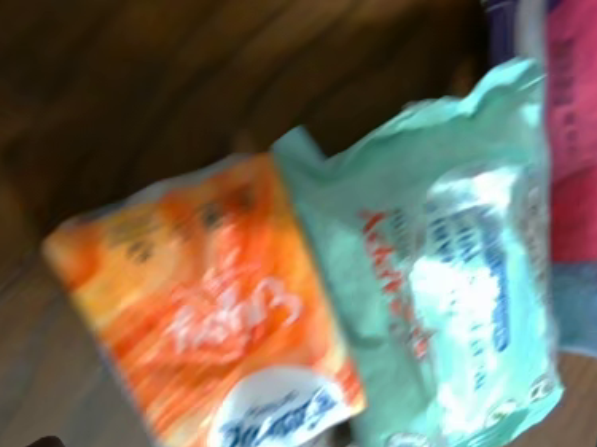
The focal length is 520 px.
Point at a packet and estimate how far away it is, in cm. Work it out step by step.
Pixel: (185, 268)
Edge pixels: (117, 367), (313, 265)
Apparent size = √((313 − 117)² + (367 − 265)²) = 221 px
Physical size ≈ 5.0 cm
Distance from the camera = focal length × physical size ÷ apparent size = 520 × 5.0 ÷ 221 = 11.8 cm
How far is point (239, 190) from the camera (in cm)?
11.5
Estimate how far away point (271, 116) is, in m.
0.15
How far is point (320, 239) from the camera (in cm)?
12.6
